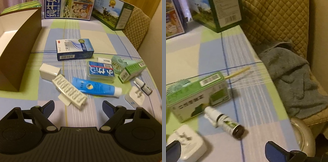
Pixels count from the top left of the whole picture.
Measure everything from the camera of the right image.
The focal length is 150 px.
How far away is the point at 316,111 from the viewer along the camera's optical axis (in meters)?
0.625

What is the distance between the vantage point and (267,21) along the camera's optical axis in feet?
2.426

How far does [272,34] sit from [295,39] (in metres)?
0.143

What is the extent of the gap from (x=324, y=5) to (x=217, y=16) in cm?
54.8

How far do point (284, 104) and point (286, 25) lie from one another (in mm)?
413

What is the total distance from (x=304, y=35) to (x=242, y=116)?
70.5cm

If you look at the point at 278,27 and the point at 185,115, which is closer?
the point at 185,115

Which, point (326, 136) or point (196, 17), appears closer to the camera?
point (196, 17)

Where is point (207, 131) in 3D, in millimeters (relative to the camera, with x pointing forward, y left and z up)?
(267, 73, -92)

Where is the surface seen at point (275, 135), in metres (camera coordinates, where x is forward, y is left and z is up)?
(0.249, -0.050, -0.090)

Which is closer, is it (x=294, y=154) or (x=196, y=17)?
(x=294, y=154)

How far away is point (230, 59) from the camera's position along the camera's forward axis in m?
0.420

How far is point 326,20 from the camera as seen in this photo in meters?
0.692

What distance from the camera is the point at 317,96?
67.1 cm

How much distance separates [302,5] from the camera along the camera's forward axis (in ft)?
2.312

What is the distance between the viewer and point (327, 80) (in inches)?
32.73

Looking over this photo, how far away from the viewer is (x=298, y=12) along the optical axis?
2.382 feet
